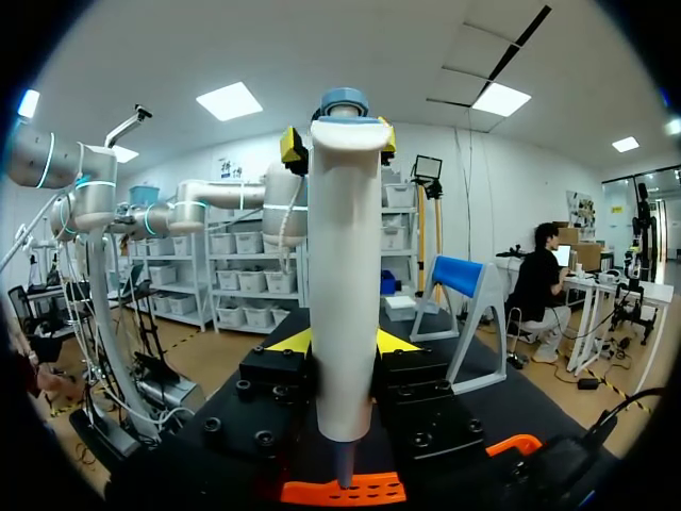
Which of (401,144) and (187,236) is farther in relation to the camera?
(401,144)

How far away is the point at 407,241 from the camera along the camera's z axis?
100.58 inches

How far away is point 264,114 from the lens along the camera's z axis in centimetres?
226.6

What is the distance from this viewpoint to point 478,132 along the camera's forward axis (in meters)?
2.560

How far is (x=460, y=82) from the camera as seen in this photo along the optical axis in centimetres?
158.4

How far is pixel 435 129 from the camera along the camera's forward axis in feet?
8.510

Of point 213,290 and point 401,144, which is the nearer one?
point 213,290

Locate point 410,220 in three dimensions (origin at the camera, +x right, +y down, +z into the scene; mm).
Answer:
(755, -321, 2518)

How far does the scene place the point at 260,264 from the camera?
105.75 inches

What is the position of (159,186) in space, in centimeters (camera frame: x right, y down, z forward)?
(-330.7, -109.8, 286.3)

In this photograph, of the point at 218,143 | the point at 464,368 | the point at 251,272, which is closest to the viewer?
the point at 464,368

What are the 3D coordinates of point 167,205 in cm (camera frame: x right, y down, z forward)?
(-66.5, -16.0, 63.8)

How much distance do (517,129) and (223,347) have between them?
4.728 m

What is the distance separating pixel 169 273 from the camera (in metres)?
2.556

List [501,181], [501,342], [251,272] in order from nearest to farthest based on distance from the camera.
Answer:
[501,342]
[251,272]
[501,181]

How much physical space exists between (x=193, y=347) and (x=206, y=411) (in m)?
2.196

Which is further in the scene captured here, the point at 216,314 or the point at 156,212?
the point at 216,314

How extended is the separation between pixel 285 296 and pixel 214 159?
2351 millimetres

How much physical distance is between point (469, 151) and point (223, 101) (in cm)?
314.9

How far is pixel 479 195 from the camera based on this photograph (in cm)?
259.7

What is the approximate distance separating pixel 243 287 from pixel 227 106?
2.065 metres

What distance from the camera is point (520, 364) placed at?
127.0cm

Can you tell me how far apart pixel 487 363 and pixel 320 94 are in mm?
2564
